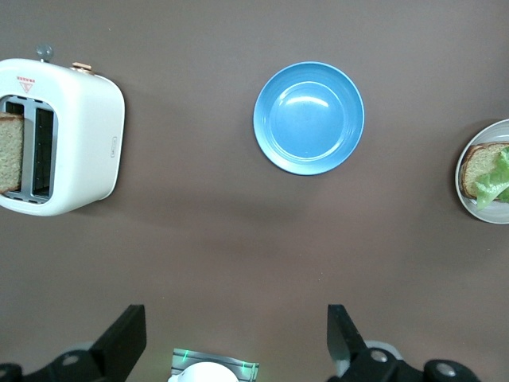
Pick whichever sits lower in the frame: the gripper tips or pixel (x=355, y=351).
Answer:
Pixel (x=355, y=351).
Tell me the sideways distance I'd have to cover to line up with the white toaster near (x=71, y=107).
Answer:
252 millimeters to the left.
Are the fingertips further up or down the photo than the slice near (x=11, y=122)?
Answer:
Down.
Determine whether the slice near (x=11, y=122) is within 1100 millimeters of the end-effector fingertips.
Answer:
Yep.
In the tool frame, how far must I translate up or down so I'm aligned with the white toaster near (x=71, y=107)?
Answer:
160 millimeters up.
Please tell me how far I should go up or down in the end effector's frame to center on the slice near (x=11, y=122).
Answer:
137 millimeters up.
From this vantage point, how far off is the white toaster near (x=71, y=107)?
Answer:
431 millimeters.
